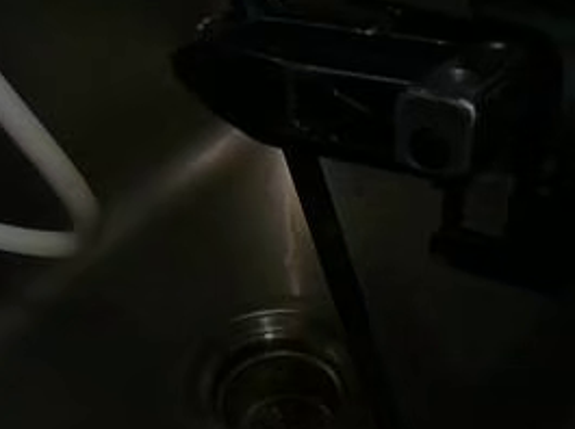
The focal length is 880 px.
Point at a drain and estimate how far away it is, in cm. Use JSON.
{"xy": [272, 382], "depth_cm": 47.5}
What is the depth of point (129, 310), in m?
0.496
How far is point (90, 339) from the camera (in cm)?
48.0
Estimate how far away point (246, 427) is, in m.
0.455
